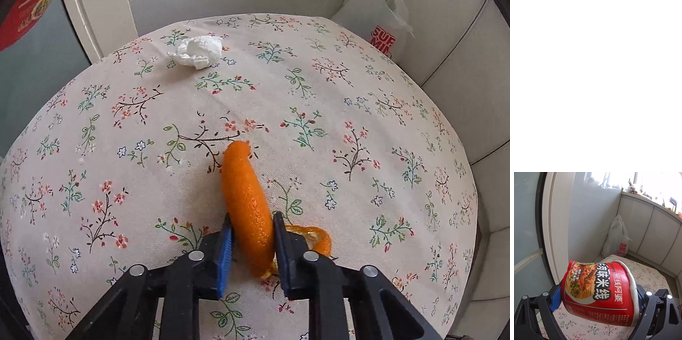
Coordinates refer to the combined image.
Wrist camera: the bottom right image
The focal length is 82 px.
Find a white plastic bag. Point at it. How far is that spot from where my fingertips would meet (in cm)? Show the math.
Where the fingertips would meet: pixel (597, 277), depth ≈ 13.1 cm
White plastic bag: pixel (617, 239), depth ≈ 79.6 cm
Ahead = object depth - fingertip depth = 79.6 - 13.1 = 66.5 cm
Right of the fingertips ≈ 20.4 cm
Down from the fingertips ≈ -19.9 cm
Total distance = √(ahead² + right² + down²) = √(66.5² + 20.4² + (-19.9)²) = 72.3 cm
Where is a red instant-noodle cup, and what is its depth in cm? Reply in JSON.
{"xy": [599, 287], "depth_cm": 7.8}
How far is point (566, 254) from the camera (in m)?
0.243
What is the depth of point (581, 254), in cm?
56.9
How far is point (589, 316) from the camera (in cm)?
7.0
